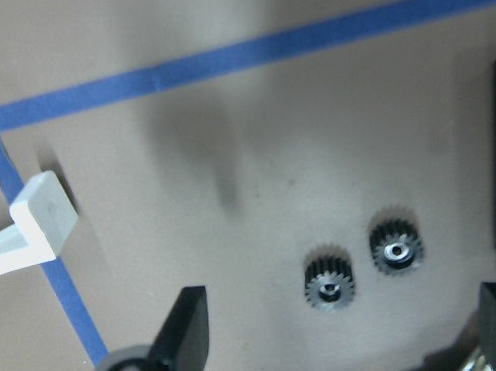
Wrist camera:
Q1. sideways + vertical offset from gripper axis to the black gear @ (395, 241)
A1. Correction is 0.9in to the right and 0.3in up.

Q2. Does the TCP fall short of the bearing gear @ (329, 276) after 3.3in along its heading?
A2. no

